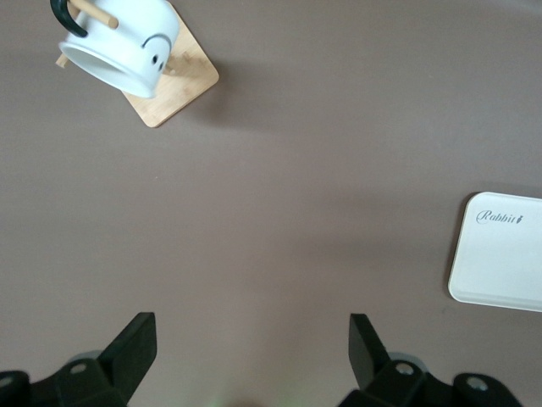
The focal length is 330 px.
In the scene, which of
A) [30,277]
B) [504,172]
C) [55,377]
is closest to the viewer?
[55,377]

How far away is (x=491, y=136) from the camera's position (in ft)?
1.972

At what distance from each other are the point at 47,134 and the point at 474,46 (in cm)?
79.4

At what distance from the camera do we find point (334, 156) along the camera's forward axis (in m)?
0.609

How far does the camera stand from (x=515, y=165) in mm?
609

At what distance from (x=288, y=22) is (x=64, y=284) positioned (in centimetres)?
66.0

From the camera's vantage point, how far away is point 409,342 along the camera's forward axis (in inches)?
26.36

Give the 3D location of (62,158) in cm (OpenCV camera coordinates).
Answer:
(-39.9, -9.2, 61.4)

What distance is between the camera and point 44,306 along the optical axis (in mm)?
663

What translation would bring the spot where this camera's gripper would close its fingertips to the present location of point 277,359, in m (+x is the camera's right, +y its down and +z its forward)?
(0.018, 0.253, 0.514)

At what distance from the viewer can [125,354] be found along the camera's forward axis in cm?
12.0

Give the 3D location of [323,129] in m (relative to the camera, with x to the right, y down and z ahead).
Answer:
(0.090, -0.142, 0.602)

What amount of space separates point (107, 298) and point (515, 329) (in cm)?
83.1

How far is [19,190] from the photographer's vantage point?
0.624 m

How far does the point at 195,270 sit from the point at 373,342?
0.564 m

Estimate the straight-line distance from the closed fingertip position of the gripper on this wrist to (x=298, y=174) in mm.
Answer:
471

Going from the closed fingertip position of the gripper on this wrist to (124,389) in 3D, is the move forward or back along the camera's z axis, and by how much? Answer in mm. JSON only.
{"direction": "back", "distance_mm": 39}

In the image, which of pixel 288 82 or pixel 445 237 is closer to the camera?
pixel 288 82

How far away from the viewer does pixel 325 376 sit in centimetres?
68.4

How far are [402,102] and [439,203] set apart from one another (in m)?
0.202

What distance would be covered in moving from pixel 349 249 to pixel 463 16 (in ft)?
1.509

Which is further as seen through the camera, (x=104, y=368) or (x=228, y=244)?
(x=228, y=244)

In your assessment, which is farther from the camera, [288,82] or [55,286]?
[55,286]

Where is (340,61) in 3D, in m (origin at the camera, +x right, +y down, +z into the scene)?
(0.118, -0.259, 0.582)

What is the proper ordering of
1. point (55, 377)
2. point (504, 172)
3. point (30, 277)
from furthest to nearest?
point (30, 277), point (504, 172), point (55, 377)

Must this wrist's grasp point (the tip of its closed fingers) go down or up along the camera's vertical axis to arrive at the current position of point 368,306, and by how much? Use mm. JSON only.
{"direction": "down", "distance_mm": 137}

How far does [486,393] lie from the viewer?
0.091 m
